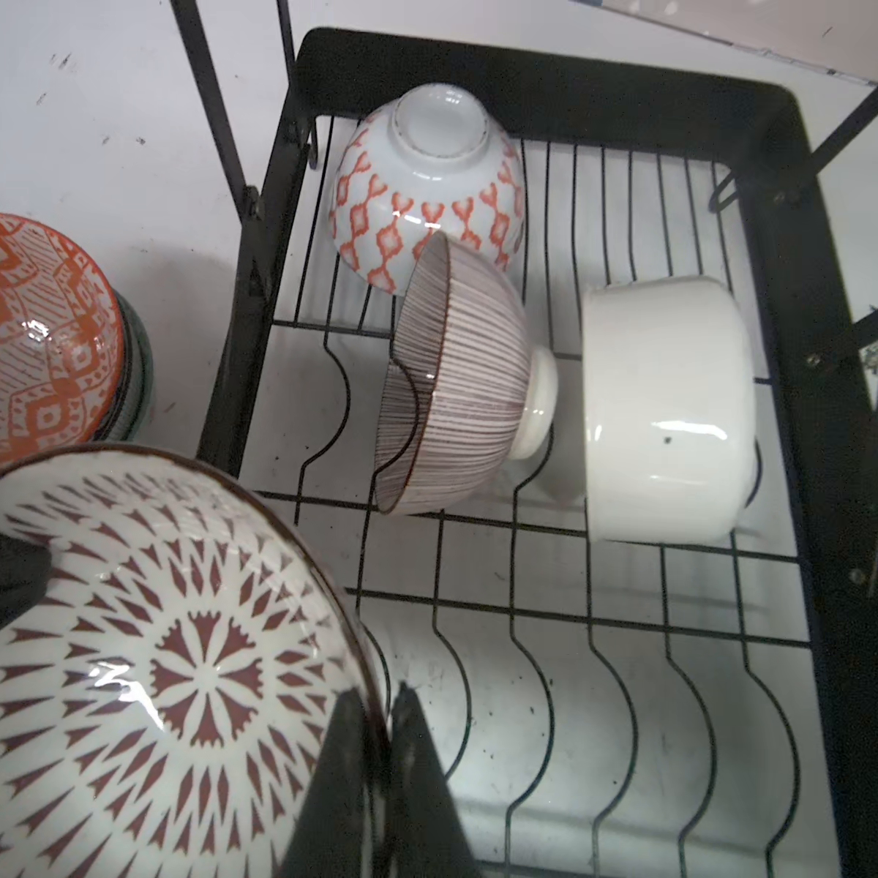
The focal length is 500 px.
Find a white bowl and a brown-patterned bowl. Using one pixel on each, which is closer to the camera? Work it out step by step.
White bowl: pixel (432, 166), depth ≈ 23.7 cm
Brown-patterned bowl: pixel (470, 379), depth ≈ 16.4 cm
Depths: 16.4 < 23.7
Answer: brown-patterned bowl
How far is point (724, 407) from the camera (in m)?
0.166
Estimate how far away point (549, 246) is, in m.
0.314
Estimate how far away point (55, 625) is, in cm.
13.1
